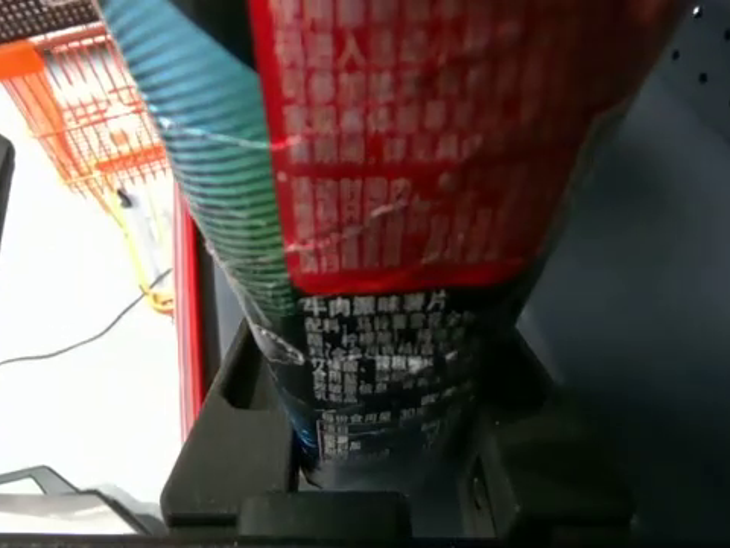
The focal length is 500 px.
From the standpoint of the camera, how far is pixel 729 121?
27.0 cm

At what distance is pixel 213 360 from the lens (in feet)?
0.715

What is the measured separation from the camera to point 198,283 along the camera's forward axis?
240 millimetres

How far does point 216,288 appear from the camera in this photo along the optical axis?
0.783 feet

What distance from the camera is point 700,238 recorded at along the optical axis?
25.2 centimetres

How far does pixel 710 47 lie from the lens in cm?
27.3

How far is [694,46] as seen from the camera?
0.281 m

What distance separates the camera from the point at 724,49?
0.266 m
